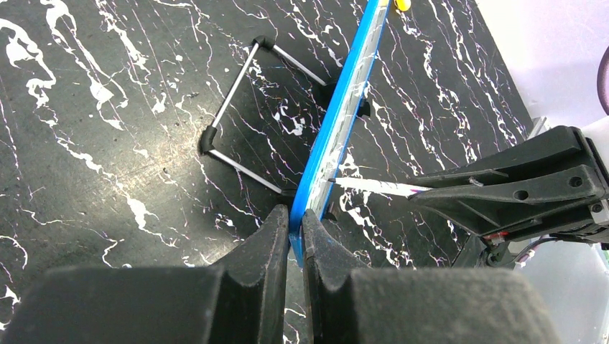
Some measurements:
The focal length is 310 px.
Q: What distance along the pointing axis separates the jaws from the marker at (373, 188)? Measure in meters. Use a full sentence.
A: Only counting the approach direction, the marker at (373, 188) is forward of the fingertip plane by 0.078 m.
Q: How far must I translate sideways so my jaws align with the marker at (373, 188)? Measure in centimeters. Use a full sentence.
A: Measured sideways from the fingers, the position of the marker at (373, 188) is 6.5 cm to the right.
